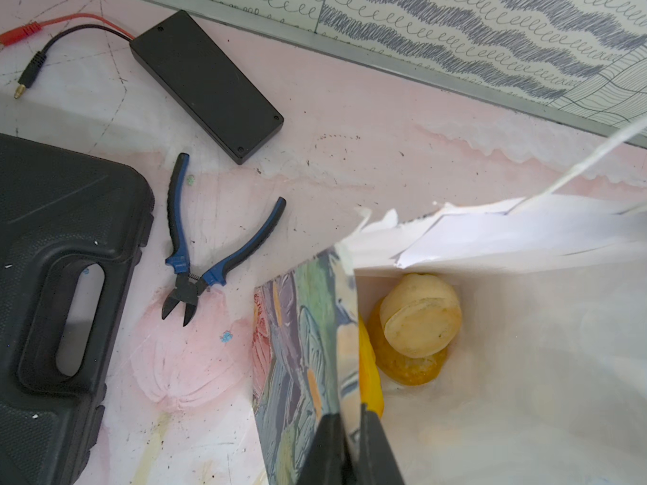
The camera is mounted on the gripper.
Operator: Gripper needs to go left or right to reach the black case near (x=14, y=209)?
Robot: left
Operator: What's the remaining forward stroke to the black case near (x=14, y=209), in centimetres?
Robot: 14.7
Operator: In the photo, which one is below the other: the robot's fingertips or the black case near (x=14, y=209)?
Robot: the robot's fingertips
